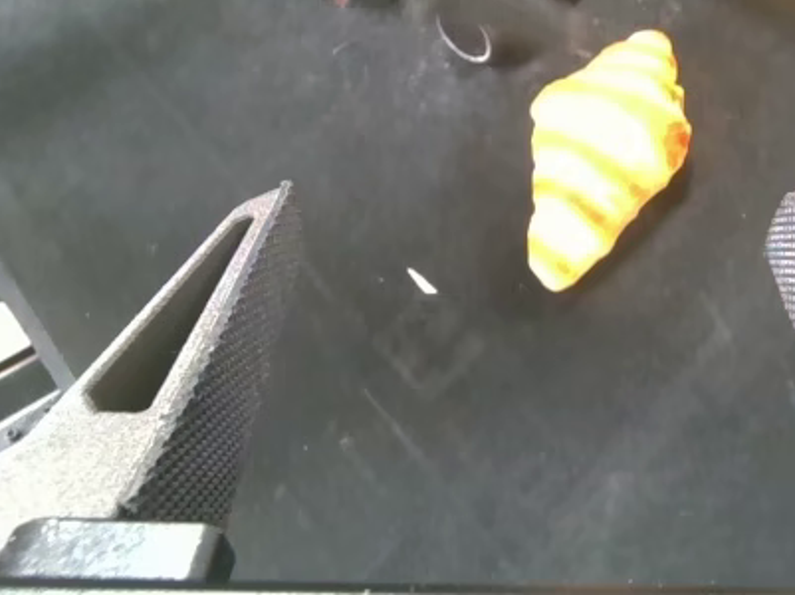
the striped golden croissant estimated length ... 12.3 cm
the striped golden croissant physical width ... 8.0 cm
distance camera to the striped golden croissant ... 32.2 cm
